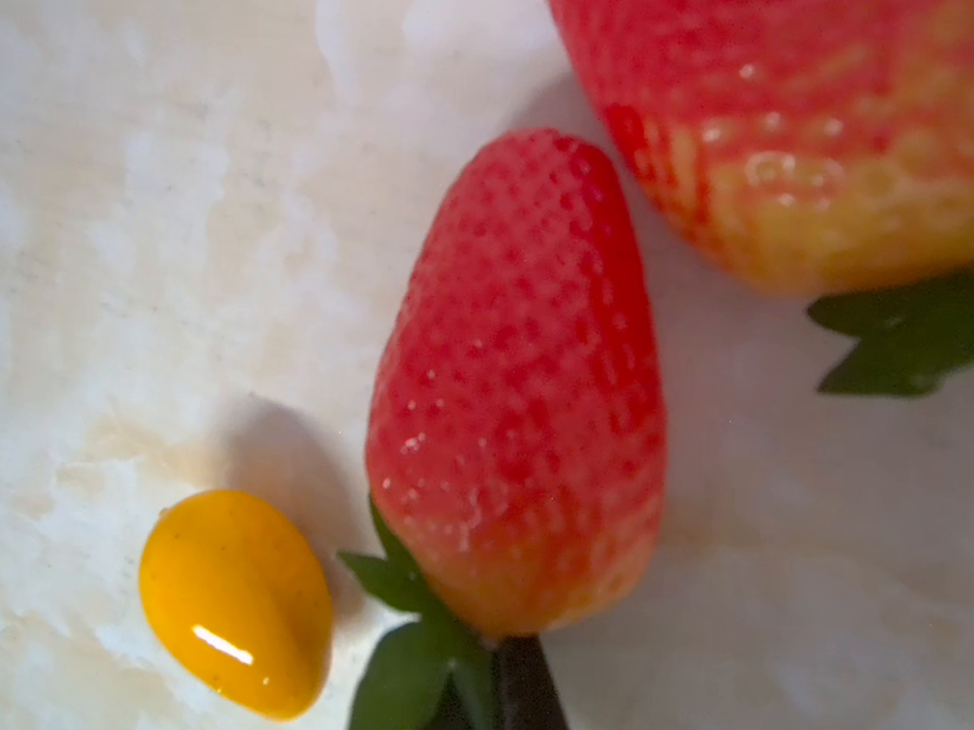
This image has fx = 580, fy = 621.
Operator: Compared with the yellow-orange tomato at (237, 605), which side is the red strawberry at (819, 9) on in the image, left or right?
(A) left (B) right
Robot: (B) right
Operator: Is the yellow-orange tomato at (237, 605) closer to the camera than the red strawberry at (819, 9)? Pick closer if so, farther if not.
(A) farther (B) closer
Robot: (A) farther
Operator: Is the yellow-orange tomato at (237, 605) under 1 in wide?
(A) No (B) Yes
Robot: (A) No
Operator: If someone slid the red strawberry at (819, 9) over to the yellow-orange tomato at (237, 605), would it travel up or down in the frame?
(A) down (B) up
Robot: (A) down
